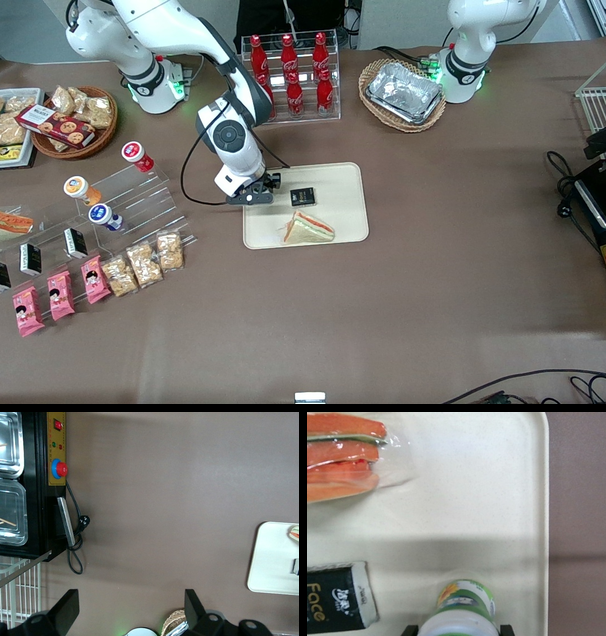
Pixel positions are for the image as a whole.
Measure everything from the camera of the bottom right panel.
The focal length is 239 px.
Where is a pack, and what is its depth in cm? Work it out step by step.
Pixel: (324, 598)
Edge pixels: (322, 566), (328, 632)
Apparent span = sqrt((328 - 322)**2 + (632 - 566)**2) = 66 px
True span ~ 5.3 cm
Distance = focal length * true span / apparent span = 239 * 5.3 / 66 = 19.2 cm
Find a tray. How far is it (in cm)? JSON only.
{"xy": [479, 515], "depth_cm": 19.6}
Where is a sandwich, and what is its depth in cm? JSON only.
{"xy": [328, 456], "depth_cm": 14.6}
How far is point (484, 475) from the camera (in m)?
0.189
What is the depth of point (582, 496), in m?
0.191
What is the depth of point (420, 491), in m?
0.194
